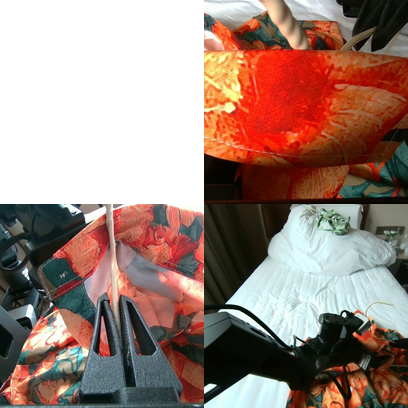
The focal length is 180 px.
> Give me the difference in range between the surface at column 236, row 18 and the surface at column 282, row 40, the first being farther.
5.8cm
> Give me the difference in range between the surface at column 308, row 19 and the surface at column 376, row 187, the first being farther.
17.6cm
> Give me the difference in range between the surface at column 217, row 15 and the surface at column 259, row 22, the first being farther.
5.8cm
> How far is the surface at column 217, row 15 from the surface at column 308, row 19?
18.9cm
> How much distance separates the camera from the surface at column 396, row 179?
24.4cm
